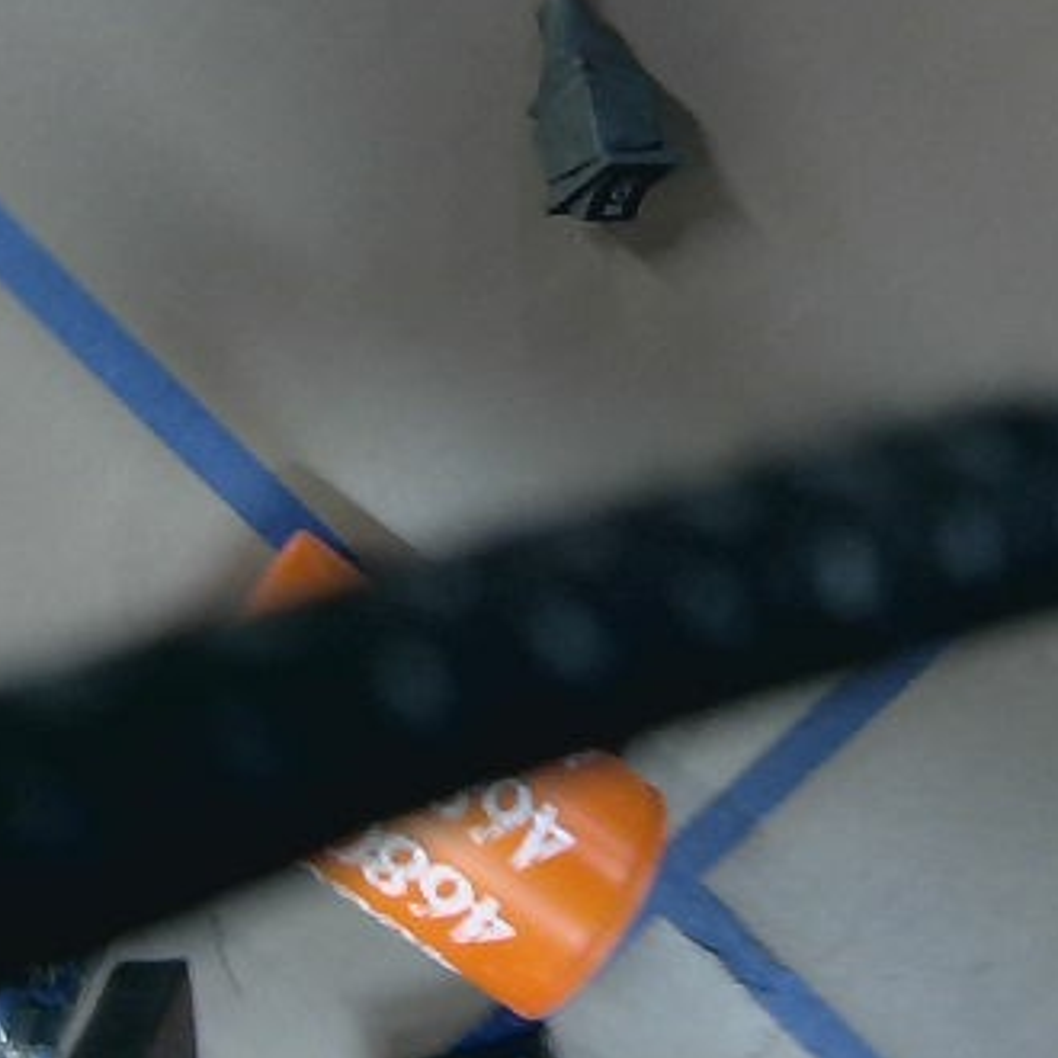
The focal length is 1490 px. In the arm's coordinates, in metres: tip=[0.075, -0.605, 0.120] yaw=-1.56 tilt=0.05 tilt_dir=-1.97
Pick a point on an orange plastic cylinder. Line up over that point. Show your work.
Orange plastic cylinder: pixel (524, 873)
Going straight down, the gripper lands at: (564, 670)
Offset right in the picture: about -0.009 m
Offset up in the picture: about -0.024 m
Picture right, in the arm's axes = (cos(yaw), sin(yaw)) = (cos(-1.56), sin(-1.56)) = (0.011, -1.000)
Picture up, in the arm's axes = (-sin(yaw), cos(yaw)) = (1.000, 0.011)
Move = offset right * picture right + offset up * picture up = -0.009 * (0.011, -1.000) + (-0.024) * (1.000, 0.011) = (-0.024, 0.009) m
Target = tip + move = (0.075, -0.605) + (-0.024, 0.009) = (0.051, -0.596) m
Length of the move = sqrt((-0.024)^2 + 0.009^2) = 0.026 m
Lined up to begin with (within 0.02 m)? 0.026 >= 0.02, so no
